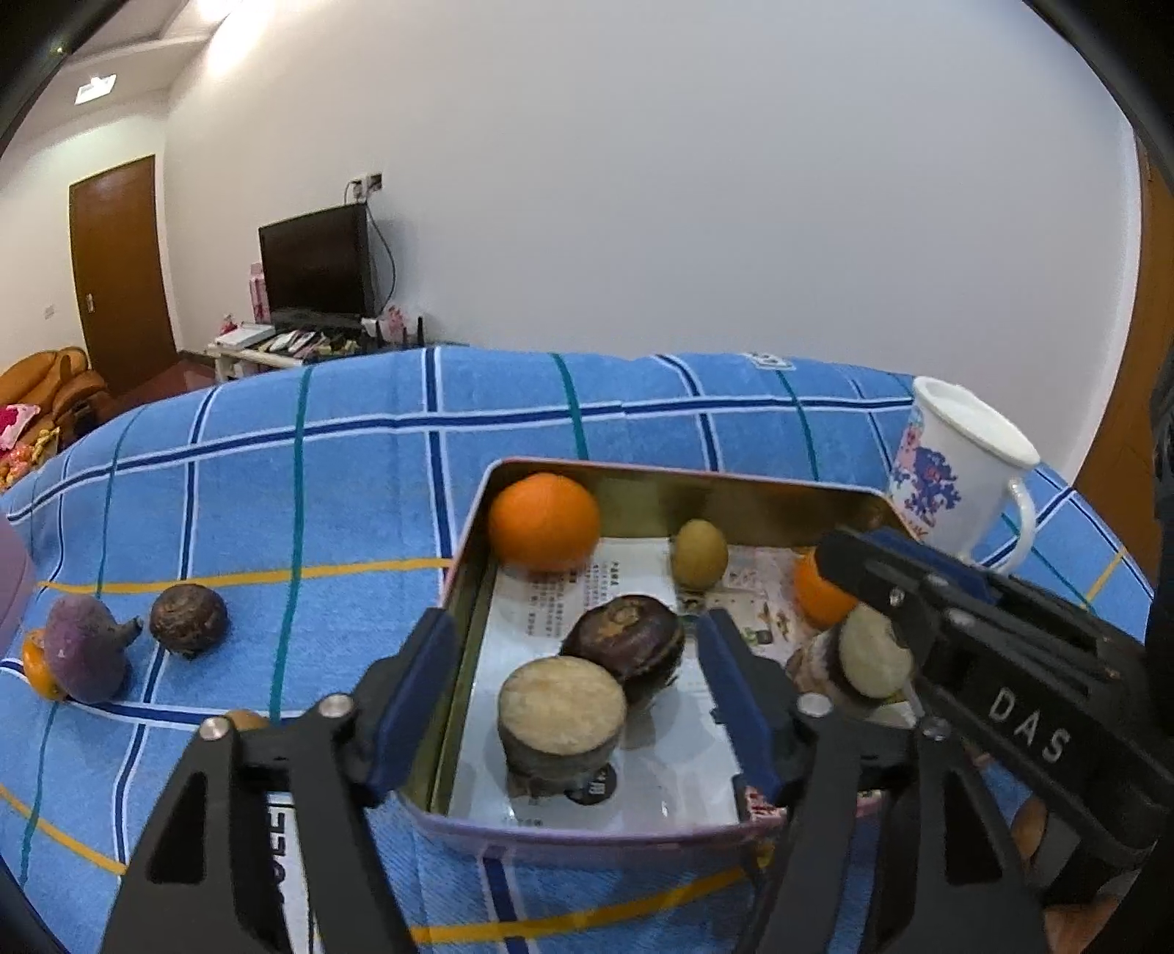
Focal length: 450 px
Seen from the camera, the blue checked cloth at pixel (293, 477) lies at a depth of 0.207 m.
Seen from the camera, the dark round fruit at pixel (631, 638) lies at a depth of 0.143 m.
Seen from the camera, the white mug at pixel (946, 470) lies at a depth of 0.185 m.
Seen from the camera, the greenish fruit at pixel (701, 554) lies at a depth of 0.189 m.
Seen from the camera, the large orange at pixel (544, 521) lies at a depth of 0.174 m.
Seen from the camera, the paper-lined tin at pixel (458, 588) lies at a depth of 0.149 m.
